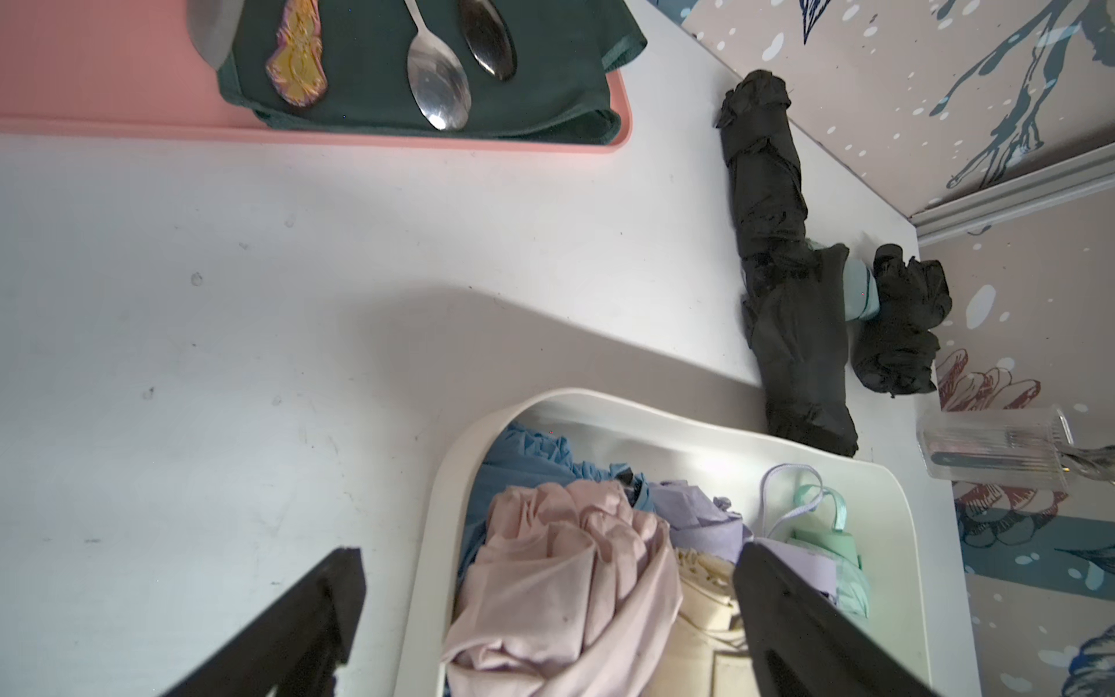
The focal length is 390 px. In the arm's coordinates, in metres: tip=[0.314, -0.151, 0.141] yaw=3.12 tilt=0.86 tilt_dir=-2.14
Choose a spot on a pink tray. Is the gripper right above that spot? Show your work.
Pink tray: pixel (90, 56)
Spot straight below the gripper: (425, 499)
Error right in the picture: about -0.151 m
Error up in the picture: about 0.175 m
Picture right, in the arm's axes = (cos(yaw), sin(yaw)) = (cos(3.12), sin(3.12)) = (-1.000, 0.022)
Picture up, in the arm's axes = (-sin(yaw), cos(yaw)) = (-0.022, -1.000)
Move = error right * picture right + error up * picture up = -0.151 * (-1.000, 0.022) + 0.175 * (-0.022, -1.000) = (0.147, -0.178) m
Goal = tip + move = (0.314, -0.151) + (0.147, -0.178) = (0.461, -0.329) m
Length of the move = sqrt(0.147^2 + (-0.178)^2) = 0.231 m
Lined up (within 0.02 m)? 0.231 >= 0.02, so no
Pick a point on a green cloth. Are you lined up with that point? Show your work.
Green cloth: pixel (575, 39)
Spot straight below the gripper: (425, 499)
Error right in the picture: about 0.081 m
Error up in the picture: about 0.294 m
Picture right, in the arm's axes = (cos(yaw), sin(yaw)) = (cos(3.12), sin(3.12)) = (-1.000, 0.022)
Picture up, in the arm's axes = (-sin(yaw), cos(yaw)) = (-0.022, -1.000)
Move = error right * picture right + error up * picture up = 0.081 * (-1.000, 0.022) + 0.294 * (-0.022, -1.000) = (-0.087, -0.292) m
Goal = tip + move = (0.314, -0.151) + (-0.087, -0.292) = (0.227, -0.443) m
Length of the move = sqrt((-0.087)^2 + (-0.292)^2) = 0.305 m
Lined up (within 0.02 m)? 0.305 >= 0.02, so no
